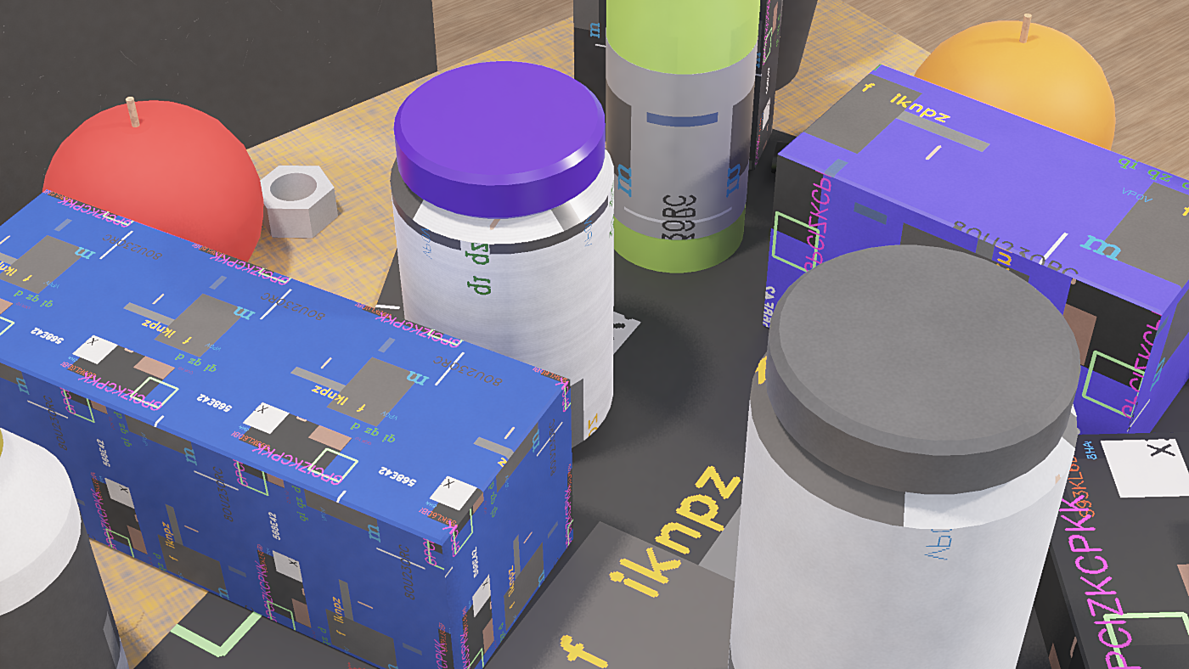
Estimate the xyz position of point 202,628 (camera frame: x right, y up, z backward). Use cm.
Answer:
(-11.1, -8.4, -47.4)

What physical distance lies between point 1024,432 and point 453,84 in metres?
0.22

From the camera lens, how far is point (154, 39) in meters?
0.95

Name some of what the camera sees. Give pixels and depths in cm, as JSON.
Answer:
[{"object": "jar", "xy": [902, 465], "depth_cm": 31.9}]

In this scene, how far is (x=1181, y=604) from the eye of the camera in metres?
0.45

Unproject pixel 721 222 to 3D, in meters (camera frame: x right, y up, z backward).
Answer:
(0.044, 0.039, -0.579)

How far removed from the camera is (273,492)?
1.417ft

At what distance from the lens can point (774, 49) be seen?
616 millimetres

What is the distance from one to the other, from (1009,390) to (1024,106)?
257 millimetres

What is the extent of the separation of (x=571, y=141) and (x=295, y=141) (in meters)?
0.22

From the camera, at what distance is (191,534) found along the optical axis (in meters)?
0.47

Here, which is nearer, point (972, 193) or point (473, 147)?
point (473, 147)

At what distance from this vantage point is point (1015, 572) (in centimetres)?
34.5

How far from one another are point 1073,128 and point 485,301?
0.22 meters

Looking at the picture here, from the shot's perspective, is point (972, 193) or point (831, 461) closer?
point (831, 461)

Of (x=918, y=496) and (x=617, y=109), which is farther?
(x=617, y=109)

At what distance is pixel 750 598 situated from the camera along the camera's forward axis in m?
0.38

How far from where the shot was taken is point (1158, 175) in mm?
508
